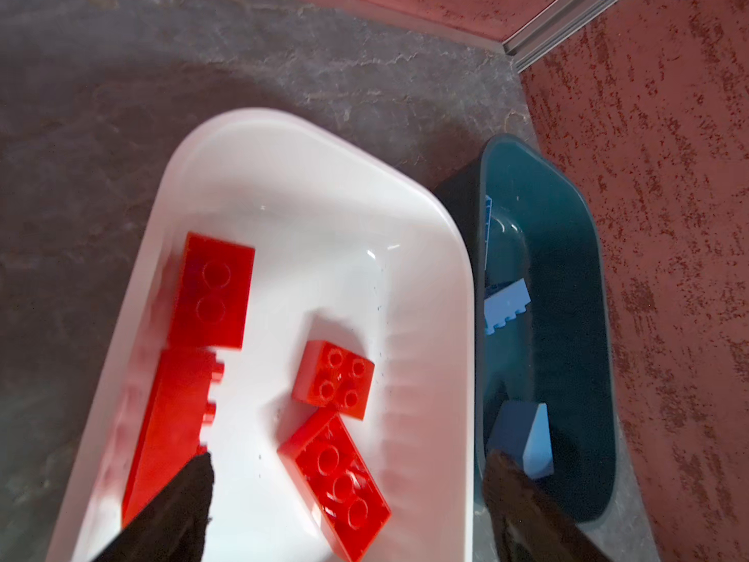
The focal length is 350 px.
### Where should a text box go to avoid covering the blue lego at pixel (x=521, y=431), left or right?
left

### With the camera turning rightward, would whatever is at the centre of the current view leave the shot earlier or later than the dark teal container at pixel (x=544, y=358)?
earlier

